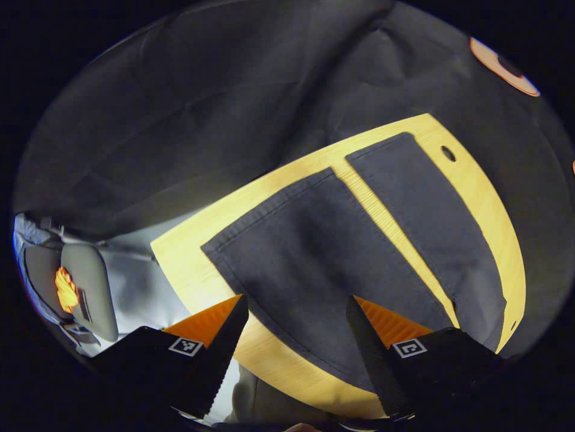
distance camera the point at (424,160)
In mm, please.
The depth is 316 millimeters.
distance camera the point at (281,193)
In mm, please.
The depth is 252 millimeters.
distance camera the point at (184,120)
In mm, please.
The depth is 448 millimeters.
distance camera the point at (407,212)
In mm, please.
The depth is 265 millimeters.
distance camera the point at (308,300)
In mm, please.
The depth is 208 millimeters.
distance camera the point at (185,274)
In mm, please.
The depth is 205 millimeters.
